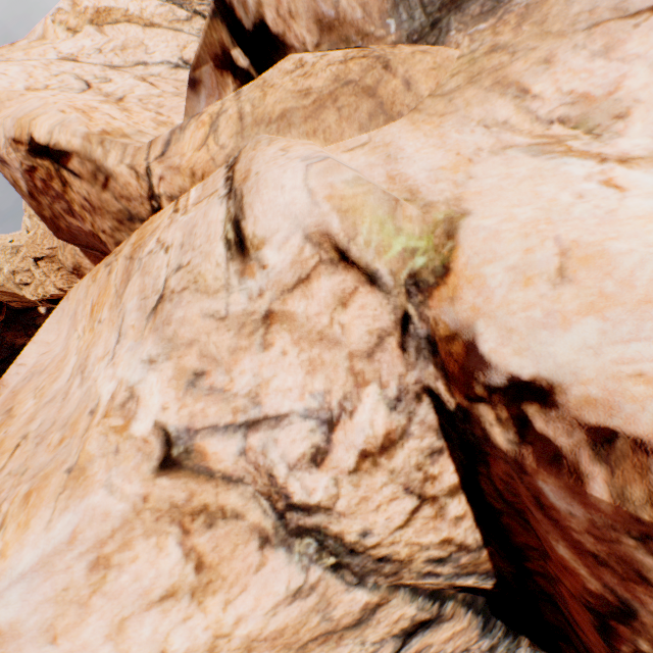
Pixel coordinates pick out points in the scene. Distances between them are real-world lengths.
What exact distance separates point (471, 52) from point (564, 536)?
8.28 m

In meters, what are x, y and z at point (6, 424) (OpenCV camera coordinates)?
(-6.56, 2.02, 6.69)

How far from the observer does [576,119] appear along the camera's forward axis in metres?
4.91

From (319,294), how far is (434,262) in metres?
1.77

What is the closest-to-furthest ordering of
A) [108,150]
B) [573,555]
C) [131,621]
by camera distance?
[573,555] < [131,621] < [108,150]

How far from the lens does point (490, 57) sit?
6.18 metres

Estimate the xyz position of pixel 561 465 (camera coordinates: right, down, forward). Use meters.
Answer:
(2.55, 1.51, 3.54)

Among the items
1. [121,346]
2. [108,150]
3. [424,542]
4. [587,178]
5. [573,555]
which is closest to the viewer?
[573,555]

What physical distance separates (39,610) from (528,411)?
686cm

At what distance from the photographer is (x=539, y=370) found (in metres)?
3.81

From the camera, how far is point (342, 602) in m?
5.90

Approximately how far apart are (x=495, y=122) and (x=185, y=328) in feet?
20.9

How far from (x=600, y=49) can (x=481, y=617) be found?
37.3 feet

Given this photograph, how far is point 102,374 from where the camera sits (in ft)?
19.8

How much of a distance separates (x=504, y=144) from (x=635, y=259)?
10.0 ft

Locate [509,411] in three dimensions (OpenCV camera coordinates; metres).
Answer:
(2.25, 1.05, 4.02)

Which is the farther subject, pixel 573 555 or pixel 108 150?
pixel 108 150

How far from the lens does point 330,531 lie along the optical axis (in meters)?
5.52

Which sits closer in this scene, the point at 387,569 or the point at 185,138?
the point at 387,569

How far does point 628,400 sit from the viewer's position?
3240mm

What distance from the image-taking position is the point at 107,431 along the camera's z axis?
509 cm

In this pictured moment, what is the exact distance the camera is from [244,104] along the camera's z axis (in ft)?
25.4

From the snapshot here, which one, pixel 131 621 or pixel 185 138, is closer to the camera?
pixel 131 621
